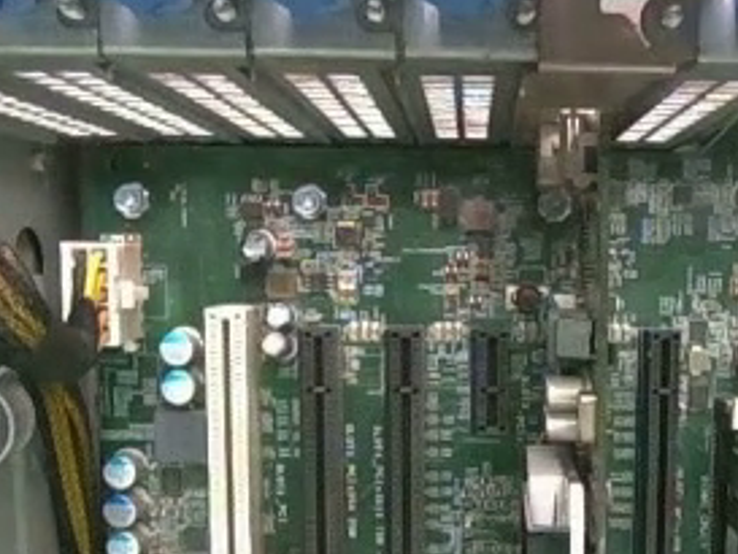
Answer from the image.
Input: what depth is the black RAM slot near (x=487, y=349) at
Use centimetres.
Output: About 25.5 centimetres.
